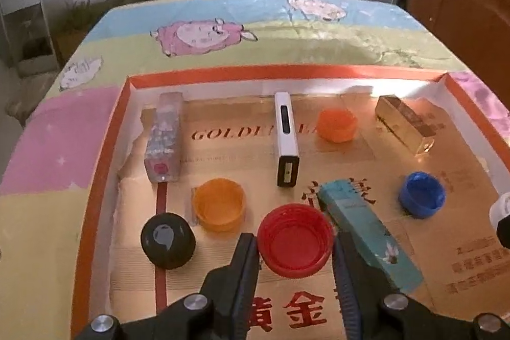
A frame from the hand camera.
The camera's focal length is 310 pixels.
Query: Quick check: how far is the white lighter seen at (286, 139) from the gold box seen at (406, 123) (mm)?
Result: It comes to 105 mm.
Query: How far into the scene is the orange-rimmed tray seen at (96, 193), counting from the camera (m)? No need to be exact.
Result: Roughly 0.15 m.
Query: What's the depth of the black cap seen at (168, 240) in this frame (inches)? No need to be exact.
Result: About 6 in.
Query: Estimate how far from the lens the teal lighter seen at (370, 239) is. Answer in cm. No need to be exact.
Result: Roughly 17 cm.
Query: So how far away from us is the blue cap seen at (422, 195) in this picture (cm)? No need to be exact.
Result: Estimated at 20 cm.
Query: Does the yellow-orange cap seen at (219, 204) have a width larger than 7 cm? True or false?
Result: False.
